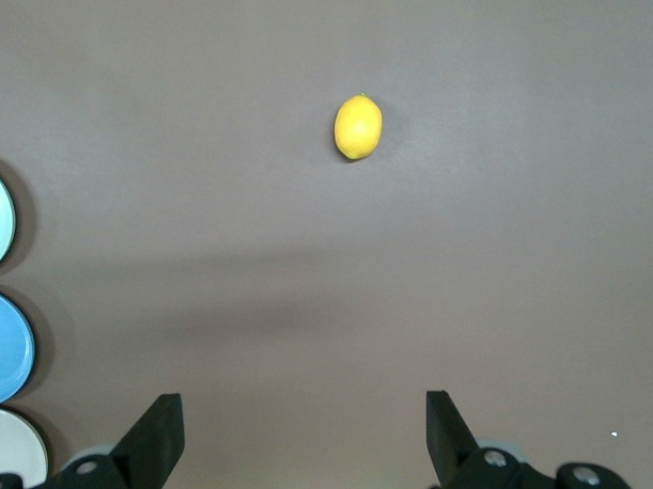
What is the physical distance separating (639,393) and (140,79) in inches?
35.22

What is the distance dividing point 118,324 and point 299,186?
0.36 meters

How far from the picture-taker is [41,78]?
23.57 inches

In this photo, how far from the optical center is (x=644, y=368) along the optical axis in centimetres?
62.9

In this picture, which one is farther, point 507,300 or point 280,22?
point 507,300

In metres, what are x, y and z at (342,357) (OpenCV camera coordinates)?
(0.025, 0.176, 0.642)

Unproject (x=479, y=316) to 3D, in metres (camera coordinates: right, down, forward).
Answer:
(0.234, 0.110, 0.627)

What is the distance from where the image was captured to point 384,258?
62.0 cm

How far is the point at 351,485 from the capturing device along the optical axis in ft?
2.20

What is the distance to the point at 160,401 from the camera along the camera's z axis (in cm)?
14.0

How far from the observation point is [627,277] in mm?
611

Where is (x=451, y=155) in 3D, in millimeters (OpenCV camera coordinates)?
(181, -129, 596)

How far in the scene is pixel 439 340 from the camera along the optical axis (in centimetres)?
63.4

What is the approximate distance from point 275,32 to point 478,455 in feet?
1.97

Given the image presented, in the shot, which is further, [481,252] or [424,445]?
[424,445]

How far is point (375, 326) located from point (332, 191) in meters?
0.21

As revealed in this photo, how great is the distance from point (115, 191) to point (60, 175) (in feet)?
0.28

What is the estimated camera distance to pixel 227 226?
620 millimetres

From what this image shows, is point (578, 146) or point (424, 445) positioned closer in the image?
point (578, 146)

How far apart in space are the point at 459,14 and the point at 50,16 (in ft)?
1.88

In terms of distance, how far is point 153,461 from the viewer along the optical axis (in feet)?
0.41
